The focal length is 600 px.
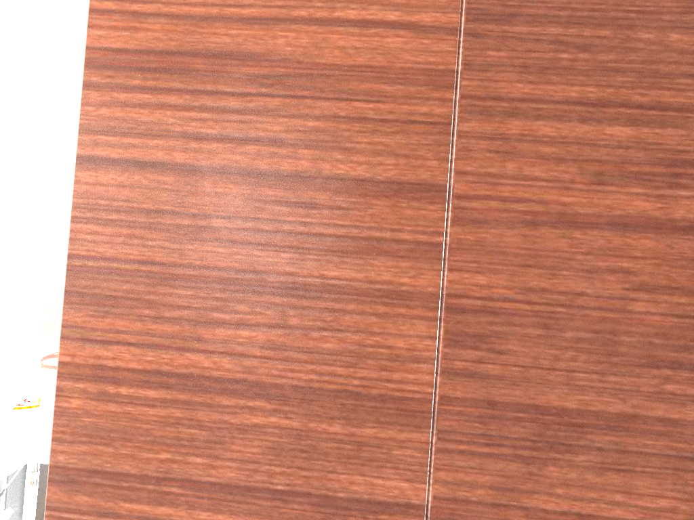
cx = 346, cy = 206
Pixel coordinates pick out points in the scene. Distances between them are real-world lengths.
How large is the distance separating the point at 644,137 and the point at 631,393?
31 cm

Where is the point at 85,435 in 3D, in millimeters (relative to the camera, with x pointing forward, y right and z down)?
(789, -344, 301)

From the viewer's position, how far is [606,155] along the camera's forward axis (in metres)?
0.75

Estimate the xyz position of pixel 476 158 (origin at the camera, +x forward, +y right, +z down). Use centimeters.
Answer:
(76, 16, -6)

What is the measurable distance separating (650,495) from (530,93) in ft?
1.69

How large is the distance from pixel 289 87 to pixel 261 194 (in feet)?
0.47

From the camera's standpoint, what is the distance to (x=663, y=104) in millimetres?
742

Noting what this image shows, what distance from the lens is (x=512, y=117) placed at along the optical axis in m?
0.76

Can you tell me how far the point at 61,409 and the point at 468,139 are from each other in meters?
0.64

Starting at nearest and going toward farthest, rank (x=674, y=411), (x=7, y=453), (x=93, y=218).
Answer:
(x=674, y=411) < (x=93, y=218) < (x=7, y=453)

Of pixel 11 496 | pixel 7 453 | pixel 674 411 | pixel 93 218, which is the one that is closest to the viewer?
pixel 674 411

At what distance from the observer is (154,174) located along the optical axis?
793 mm

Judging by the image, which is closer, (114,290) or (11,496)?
(114,290)

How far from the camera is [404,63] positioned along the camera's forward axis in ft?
2.53

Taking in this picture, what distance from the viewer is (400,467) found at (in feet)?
2.47

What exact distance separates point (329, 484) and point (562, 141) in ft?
1.72

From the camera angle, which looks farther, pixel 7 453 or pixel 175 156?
pixel 7 453

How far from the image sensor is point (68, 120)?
503 centimetres

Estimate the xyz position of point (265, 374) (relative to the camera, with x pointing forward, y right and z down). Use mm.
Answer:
(771, -105, 216)

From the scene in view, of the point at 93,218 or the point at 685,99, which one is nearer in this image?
the point at 685,99

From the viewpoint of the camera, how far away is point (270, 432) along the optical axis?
2.52 ft

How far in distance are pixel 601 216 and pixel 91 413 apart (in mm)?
705

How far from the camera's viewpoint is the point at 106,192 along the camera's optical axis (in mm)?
798
